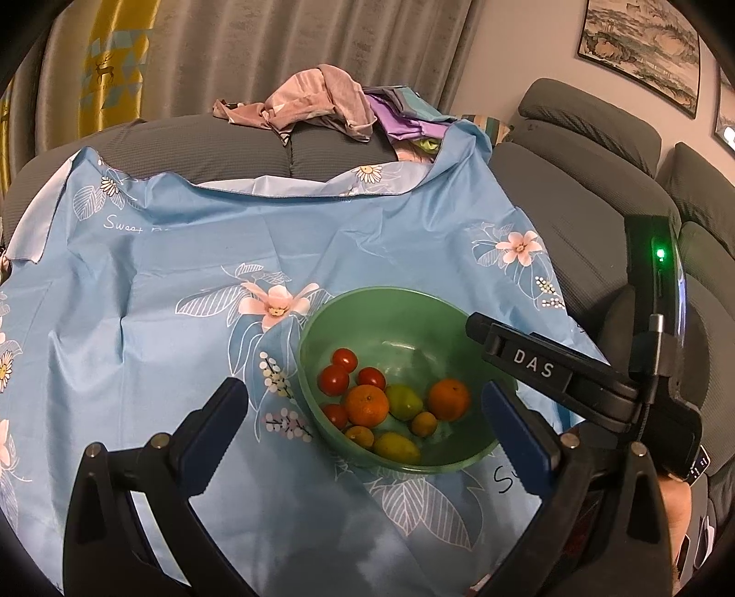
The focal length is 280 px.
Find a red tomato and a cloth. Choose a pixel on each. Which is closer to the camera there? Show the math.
Red tomato: at (333, 382), depth ≈ 26.7 cm
Cloth: at (322, 96), depth ≈ 49.4 cm
Comparison: 26.7 < 49.4
Answer: red tomato
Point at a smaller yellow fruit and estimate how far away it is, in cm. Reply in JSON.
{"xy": [425, 424], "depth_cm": 25.2}
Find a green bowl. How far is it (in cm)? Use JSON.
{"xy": [409, 334], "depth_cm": 34.0}
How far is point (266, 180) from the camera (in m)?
0.52
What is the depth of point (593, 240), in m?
0.55
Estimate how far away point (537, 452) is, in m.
0.06
